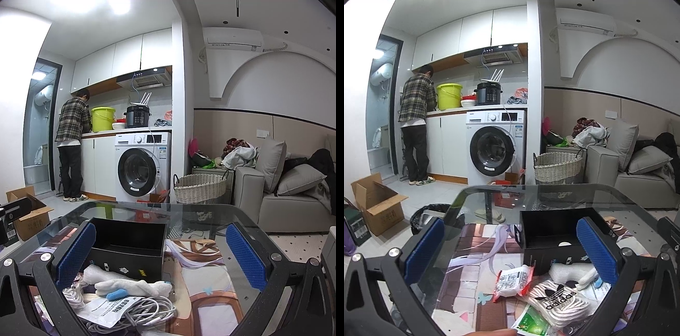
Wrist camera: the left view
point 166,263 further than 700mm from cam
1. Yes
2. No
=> 2
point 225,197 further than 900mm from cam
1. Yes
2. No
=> 1
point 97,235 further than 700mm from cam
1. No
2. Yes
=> 1
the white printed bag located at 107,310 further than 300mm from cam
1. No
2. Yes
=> 1
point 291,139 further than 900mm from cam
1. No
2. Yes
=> 2
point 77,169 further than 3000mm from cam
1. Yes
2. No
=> 2
